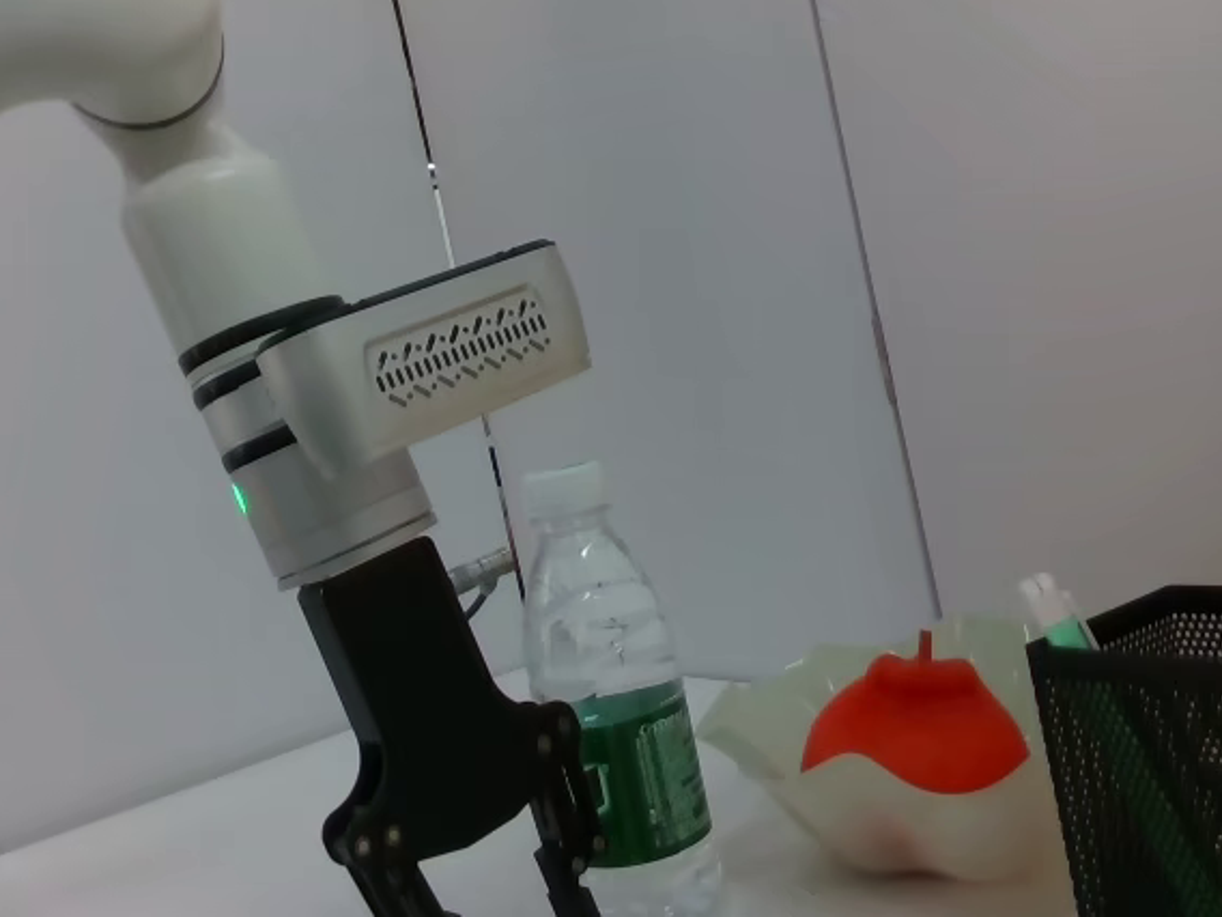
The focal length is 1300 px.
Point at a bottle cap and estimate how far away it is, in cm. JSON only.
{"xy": [566, 491], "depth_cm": 49.9}
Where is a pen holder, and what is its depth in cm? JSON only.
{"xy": [1134, 711], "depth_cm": 34.4}
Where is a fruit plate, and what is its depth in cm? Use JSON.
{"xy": [876, 821], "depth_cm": 47.0}
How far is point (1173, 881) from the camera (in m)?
0.344
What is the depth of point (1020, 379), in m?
0.631
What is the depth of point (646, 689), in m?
0.491
